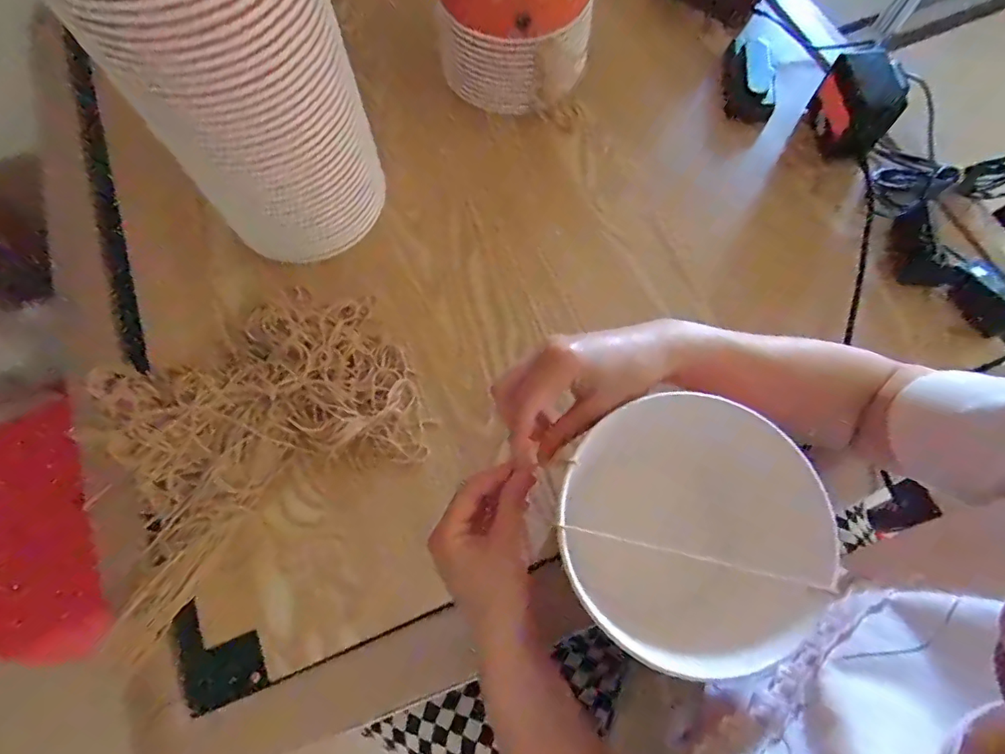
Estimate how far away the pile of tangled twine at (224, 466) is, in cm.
43.8
